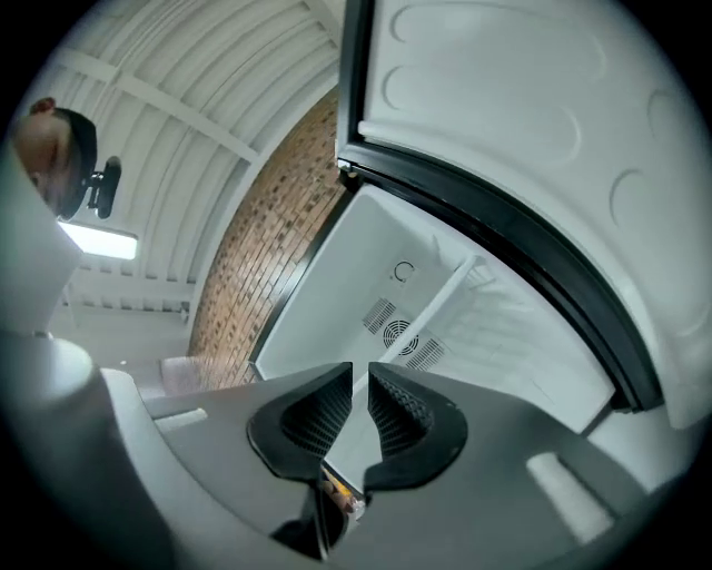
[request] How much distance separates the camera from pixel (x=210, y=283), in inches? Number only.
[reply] 44.9
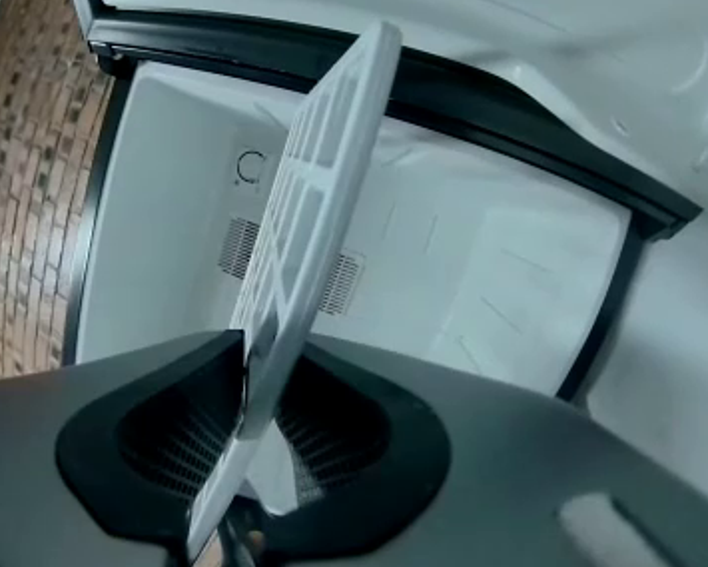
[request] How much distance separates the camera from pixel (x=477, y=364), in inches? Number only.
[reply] 14.0
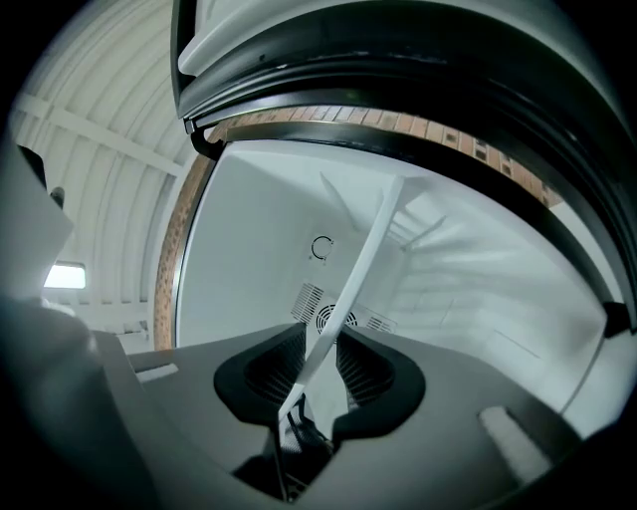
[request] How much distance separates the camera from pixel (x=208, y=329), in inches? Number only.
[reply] 6.3
